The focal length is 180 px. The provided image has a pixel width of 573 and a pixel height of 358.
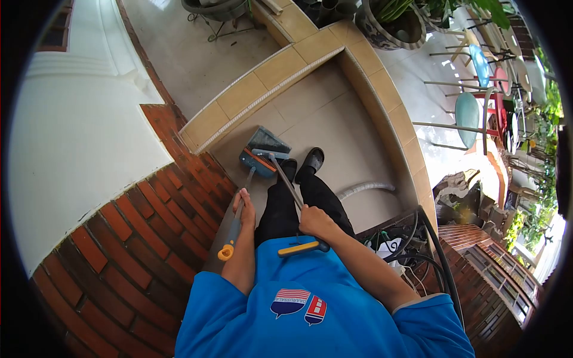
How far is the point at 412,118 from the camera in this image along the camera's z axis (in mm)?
1171

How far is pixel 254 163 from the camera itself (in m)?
1.070

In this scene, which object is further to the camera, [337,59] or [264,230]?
[337,59]

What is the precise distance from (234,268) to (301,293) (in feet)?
0.688

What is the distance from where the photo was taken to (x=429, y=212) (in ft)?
3.749

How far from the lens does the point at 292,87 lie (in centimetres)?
104.6

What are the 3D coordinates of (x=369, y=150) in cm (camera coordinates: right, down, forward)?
(54.9, -15.2, 118.3)

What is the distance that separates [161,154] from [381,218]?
1.537 metres

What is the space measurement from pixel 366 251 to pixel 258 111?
971 millimetres

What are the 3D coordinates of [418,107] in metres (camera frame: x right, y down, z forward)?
(1.013, -0.512, 1.122)

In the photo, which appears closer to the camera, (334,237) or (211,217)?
(334,237)

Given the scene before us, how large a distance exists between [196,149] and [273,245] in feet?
2.393

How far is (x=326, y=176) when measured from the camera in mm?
1184

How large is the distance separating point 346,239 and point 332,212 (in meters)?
0.223

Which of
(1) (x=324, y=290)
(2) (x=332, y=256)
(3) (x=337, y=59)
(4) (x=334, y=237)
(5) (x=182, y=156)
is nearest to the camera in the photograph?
(1) (x=324, y=290)

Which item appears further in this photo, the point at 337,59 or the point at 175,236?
the point at 337,59

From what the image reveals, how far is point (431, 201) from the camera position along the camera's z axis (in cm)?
112.5

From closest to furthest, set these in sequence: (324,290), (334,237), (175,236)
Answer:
(324,290) → (334,237) → (175,236)

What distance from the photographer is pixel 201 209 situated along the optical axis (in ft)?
2.374

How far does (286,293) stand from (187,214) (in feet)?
1.783

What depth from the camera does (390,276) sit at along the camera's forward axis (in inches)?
11.50

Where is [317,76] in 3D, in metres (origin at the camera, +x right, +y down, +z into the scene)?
(0.175, -0.593, 1.013)

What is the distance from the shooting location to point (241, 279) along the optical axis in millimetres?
376
